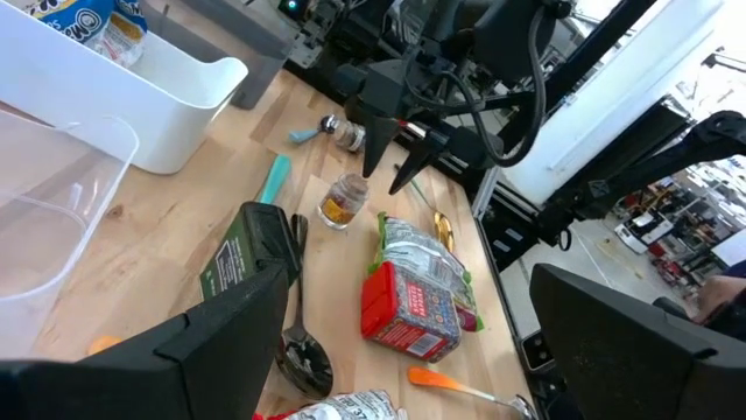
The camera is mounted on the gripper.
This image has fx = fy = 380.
The horizontal offset in the image from the tool tip to the jar seen at (339,204) is 5 centimetres to the left.
The remaining forward travel before the fingers are even with the jar seen at (339,204) is 30 centimetres.
